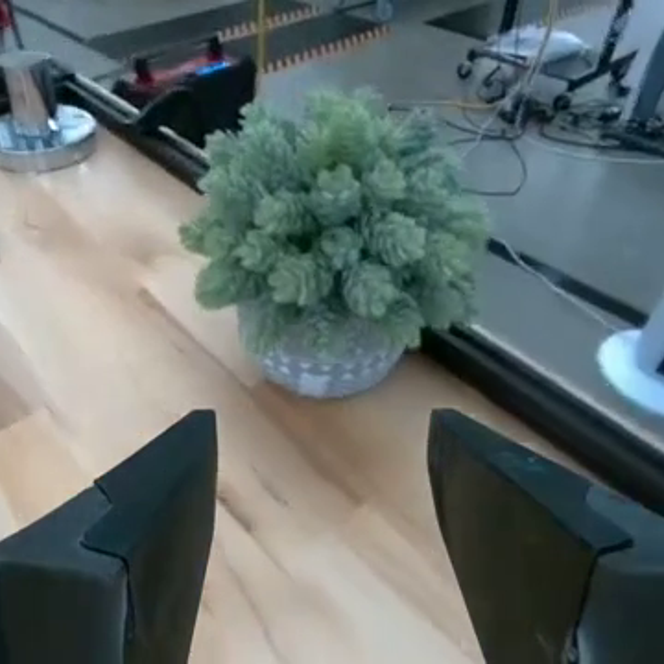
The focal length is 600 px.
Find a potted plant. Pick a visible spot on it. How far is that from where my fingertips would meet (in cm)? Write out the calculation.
Where the fingertips would meet: pixel (321, 436), depth ≈ 10.9 cm
Potted plant: pixel (338, 231), depth ≈ 24.8 cm
Forward = object depth - fingertip depth = 24.8 - 10.9 = 13.9 cm
Right of the fingertips ≈ 2.0 cm
Down from the fingertips ≈ -6.1 cm
Total distance = √(forward² + right² + down²) = √(13.9² + 2.0² + (-6.1)²) = 15.3 cm
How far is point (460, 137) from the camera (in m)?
2.538
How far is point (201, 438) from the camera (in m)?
0.091
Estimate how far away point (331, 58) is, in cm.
322.3
